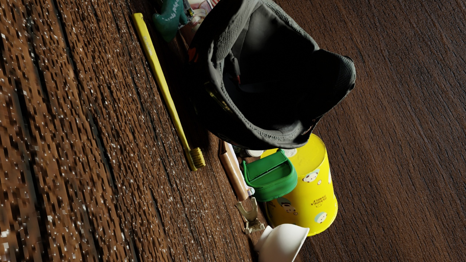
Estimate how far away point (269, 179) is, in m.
0.812
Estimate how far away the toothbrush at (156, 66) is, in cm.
38.2
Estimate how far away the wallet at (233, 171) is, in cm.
66.2
